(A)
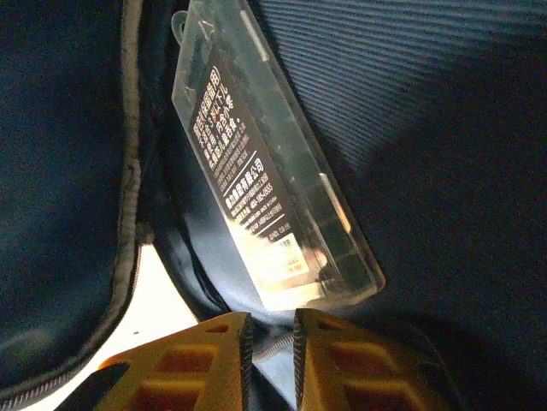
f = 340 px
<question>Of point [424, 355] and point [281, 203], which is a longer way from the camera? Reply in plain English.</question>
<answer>I think point [281, 203].</answer>
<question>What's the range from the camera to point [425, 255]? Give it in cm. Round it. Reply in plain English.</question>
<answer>6 cm, roughly.</answer>
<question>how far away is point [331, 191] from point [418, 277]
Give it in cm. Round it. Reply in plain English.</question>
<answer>Around 3 cm, point to point.</answer>
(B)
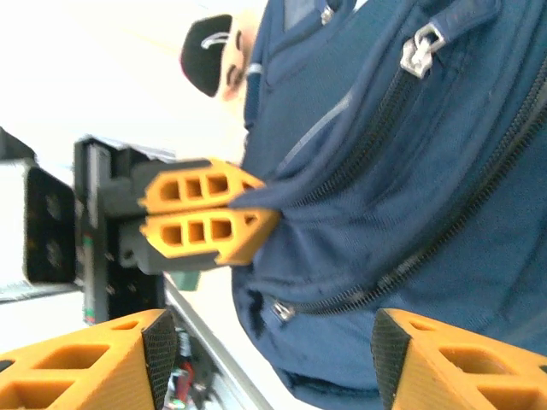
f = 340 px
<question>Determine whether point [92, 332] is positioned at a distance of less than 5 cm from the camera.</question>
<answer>nope</answer>
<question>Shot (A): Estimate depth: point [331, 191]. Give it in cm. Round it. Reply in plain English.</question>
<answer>The depth is 8 cm.</answer>
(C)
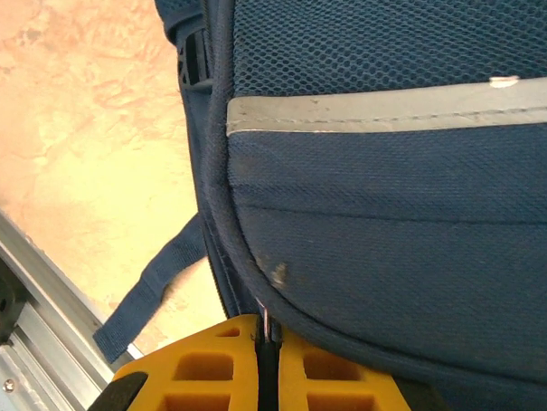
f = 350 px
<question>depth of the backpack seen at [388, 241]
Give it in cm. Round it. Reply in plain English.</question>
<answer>Its depth is about 7 cm.</answer>
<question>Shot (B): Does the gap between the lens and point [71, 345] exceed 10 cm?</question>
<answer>nope</answer>
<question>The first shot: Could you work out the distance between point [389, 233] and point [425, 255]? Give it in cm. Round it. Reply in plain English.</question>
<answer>roughly 1 cm</answer>
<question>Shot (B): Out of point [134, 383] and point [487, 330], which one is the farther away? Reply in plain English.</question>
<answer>Point [487, 330], it's more distant.</answer>
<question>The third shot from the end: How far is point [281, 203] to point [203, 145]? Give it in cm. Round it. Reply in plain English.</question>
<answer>They're about 5 cm apart.</answer>
